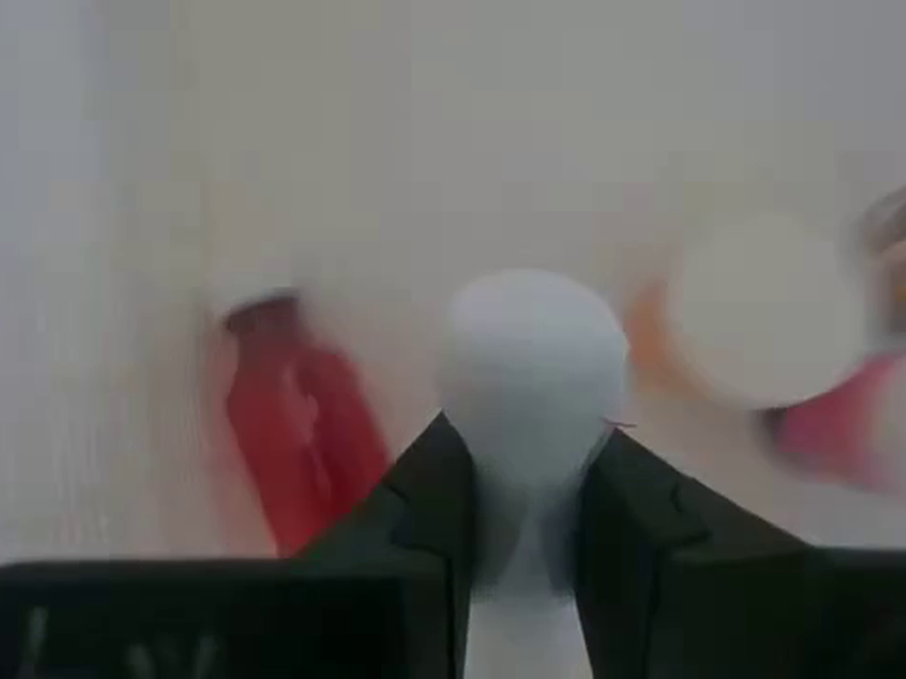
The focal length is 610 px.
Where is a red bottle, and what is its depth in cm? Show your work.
Location: (304, 427)
Edge pixels: (236, 442), (362, 395)
Size in pixels = √((362 - 236)² + (442 - 395)²) = 134 px
True size ≈ 4.3 cm
Distance = focal length · true size / size in pixels = 610 · 4.3 / 134 = 19.6 cm
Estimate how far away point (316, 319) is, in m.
0.219
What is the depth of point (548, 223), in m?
0.216
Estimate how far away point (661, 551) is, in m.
0.061
